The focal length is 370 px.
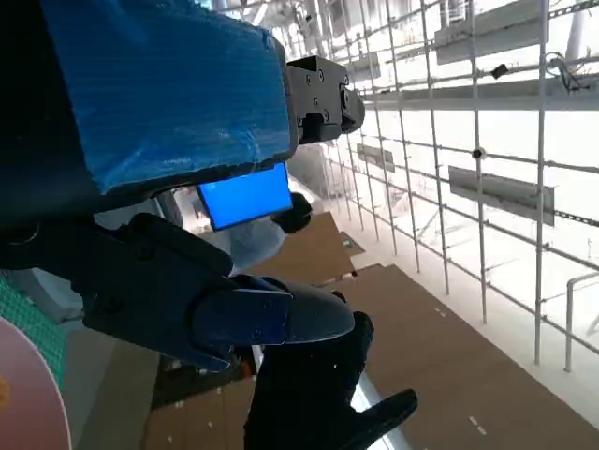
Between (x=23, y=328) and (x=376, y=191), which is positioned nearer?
(x=23, y=328)

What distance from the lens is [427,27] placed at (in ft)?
10.386

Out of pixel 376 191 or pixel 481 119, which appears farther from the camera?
pixel 376 191

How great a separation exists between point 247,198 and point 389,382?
5.607 ft

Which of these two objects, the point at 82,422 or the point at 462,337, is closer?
the point at 82,422

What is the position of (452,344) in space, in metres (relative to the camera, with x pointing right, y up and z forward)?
(1.111, -0.845, 2.635)

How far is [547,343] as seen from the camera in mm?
2622

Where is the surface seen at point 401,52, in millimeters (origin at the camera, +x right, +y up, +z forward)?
(1012, 1720, 3604)

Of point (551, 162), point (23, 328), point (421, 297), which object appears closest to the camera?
point (23, 328)

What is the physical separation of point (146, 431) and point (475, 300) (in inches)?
110.60

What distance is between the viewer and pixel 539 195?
8.438ft

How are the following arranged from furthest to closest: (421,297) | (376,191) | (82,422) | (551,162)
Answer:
1. (376,191)
2. (421,297)
3. (551,162)
4. (82,422)

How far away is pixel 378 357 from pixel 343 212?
306.3 centimetres

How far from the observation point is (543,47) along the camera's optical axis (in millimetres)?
2181

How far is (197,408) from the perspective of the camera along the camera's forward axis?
8.264 feet

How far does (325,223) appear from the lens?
13.774 feet

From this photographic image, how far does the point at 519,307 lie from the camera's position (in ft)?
9.899

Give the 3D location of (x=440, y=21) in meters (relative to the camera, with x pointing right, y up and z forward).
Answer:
(1.170, 1.699, 3.000)

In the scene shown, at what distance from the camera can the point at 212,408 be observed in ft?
8.242

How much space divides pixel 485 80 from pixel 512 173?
0.731 meters

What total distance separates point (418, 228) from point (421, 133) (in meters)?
1.066

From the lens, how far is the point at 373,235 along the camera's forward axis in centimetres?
498.6

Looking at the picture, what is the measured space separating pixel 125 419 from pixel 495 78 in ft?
10.714
